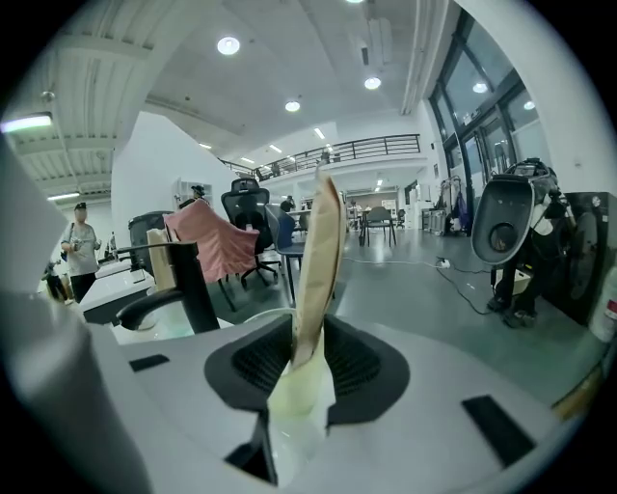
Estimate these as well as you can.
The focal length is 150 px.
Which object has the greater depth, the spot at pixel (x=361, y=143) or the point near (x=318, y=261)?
Looking at the spot at pixel (x=361, y=143) and the point near (x=318, y=261), the one further back is the spot at pixel (x=361, y=143).

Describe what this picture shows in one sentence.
A fisheye view of a large, bright indoor workspace with desks and chairs, a person standing at the left, and a tan, elongated object held upright between dark gripper fingers in the foreground.

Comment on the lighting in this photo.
Bright, with ceiling lights on.

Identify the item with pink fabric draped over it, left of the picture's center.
It looks like a chair with a pink cloth or garment draped over it.

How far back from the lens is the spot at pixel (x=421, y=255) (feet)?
The spot at pixel (x=421, y=255) has a depth from the camera of 6 feet.

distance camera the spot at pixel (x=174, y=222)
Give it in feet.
The z-distance from the camera to the spot at pixel (x=174, y=222) is 3 feet.

